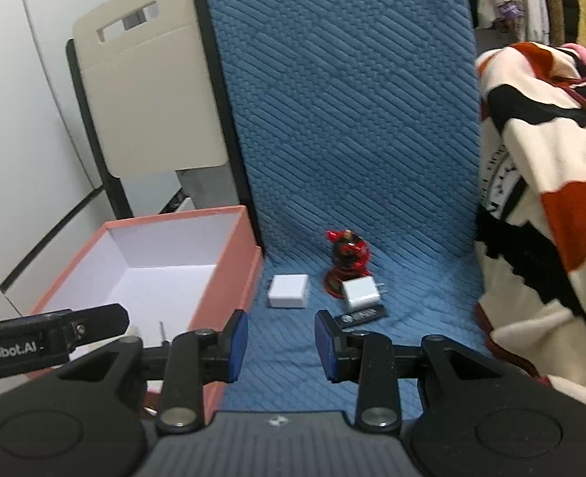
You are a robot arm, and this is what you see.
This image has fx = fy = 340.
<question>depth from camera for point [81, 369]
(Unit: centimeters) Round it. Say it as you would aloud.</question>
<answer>seven centimetres</answer>
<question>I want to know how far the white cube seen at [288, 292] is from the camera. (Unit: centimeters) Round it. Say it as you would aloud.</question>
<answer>forty-nine centimetres</answer>
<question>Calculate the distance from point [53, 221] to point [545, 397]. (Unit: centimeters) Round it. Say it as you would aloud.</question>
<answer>eighty-four centimetres</answer>
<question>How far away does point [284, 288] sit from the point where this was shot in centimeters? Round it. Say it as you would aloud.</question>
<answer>fifty centimetres</answer>
